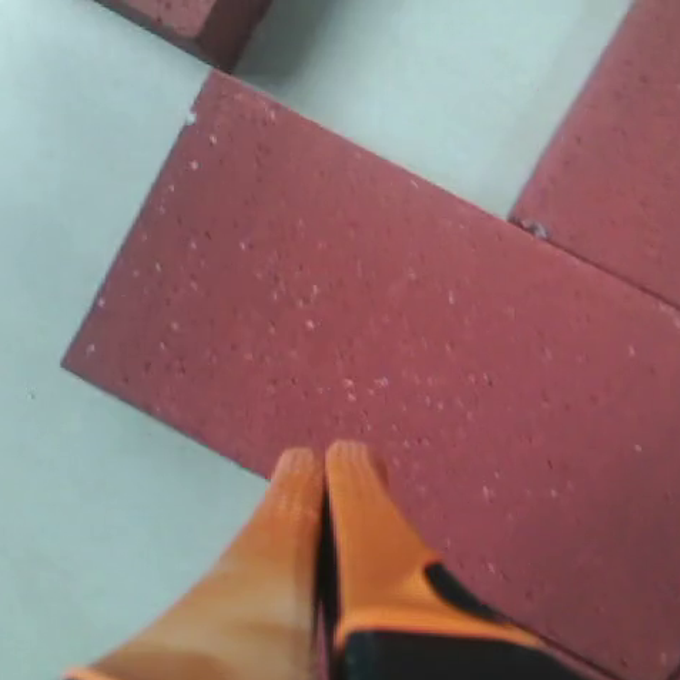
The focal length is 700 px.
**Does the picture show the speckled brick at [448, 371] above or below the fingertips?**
The speckled brick at [448, 371] appears above the fingertips in the picture.

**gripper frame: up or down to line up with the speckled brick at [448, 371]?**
It's down in the gripper's frame.

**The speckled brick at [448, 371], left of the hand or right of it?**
Right, judging by the image.

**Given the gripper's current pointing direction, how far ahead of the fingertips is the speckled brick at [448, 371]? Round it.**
11 cm in the pointing direction.

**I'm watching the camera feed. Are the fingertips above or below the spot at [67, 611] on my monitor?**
In the photo, the fingertips are above the spot at [67, 611].

